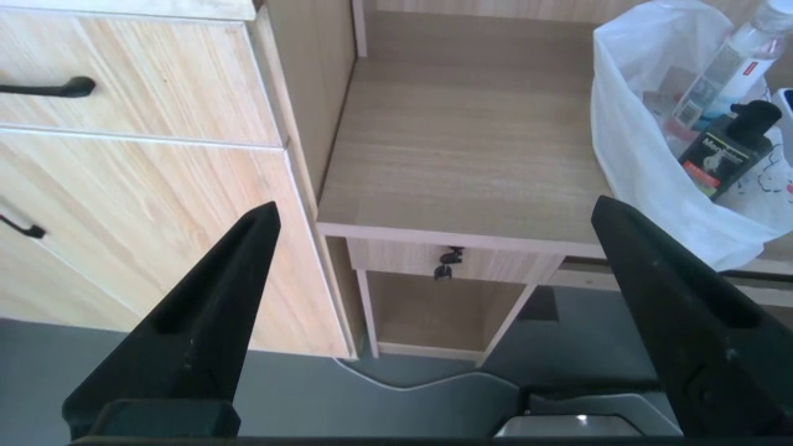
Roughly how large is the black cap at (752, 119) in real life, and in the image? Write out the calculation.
Real span ≈ 4.2 cm
Endpoints: (734, 104), (765, 131)
Span in the image = √((765 − 734)² + (131 − 104)²) = 41 px
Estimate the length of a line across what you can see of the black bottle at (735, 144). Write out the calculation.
Real span ≈ 6.2 cm
Endpoints: (714, 120), (753, 165)
Span in the image = √((753 − 714)² + (165 − 120)²) = 60 px
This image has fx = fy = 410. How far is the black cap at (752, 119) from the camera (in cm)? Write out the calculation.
Depth = focal length × real span / span in the image = 410 × 4.2 / 41 = 42.0 cm
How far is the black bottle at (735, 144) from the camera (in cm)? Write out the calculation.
Depth = focal length × real span / span in the image = 410 × 6.2 / 60 = 42.4 cm
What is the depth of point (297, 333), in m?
0.899
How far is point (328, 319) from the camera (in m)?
0.789
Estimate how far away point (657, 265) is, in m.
0.098
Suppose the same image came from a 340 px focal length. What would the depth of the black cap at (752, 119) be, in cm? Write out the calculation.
Depth = focal length × real span / span in the image = 340 × 4.2 / 41 = 34.8 cm
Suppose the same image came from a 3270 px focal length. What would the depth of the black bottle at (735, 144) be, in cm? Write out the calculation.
Depth = focal length × real span / span in the image = 3270 × 6.2 / 60 = 337.9 cm
